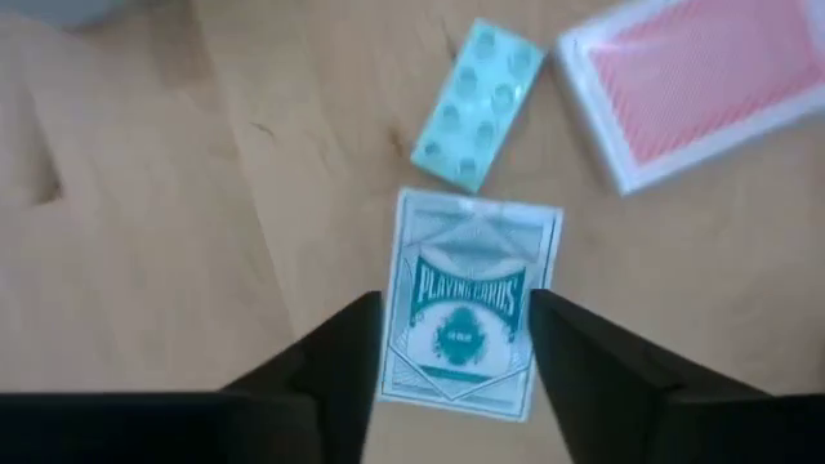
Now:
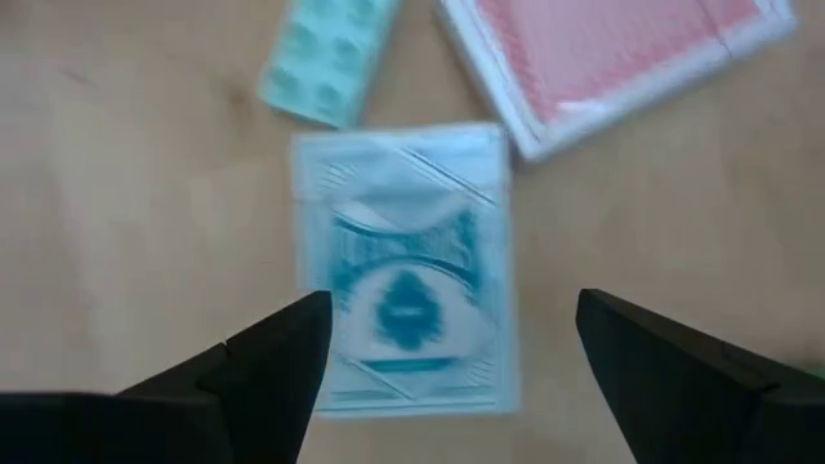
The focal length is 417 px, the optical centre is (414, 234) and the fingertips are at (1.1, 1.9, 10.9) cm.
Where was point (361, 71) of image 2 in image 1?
[496, 148]
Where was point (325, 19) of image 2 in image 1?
[468, 102]
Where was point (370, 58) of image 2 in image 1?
[504, 136]
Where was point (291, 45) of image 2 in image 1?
[443, 120]
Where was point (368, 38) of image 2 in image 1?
[506, 123]
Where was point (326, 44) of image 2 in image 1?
[471, 124]
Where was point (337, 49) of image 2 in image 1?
[479, 130]
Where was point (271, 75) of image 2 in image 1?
[423, 145]
